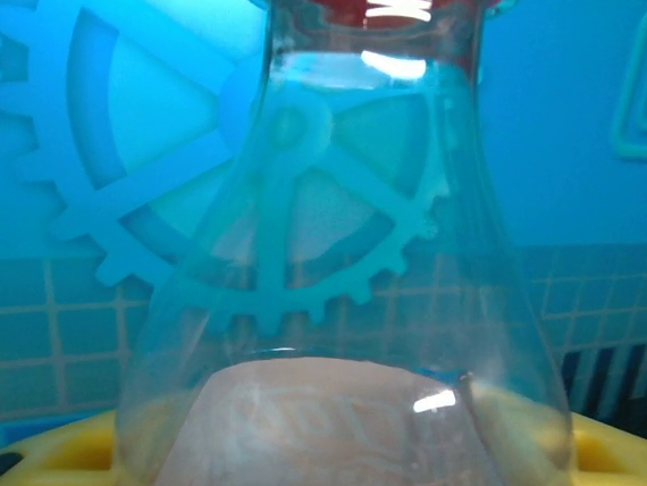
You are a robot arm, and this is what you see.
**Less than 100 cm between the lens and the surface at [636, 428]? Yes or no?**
yes

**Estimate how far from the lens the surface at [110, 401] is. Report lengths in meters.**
0.29 m

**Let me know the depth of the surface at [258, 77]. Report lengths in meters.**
0.26 m

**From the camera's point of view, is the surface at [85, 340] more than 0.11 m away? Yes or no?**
yes

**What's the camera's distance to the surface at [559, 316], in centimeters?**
39 cm

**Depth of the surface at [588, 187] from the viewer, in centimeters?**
36 cm

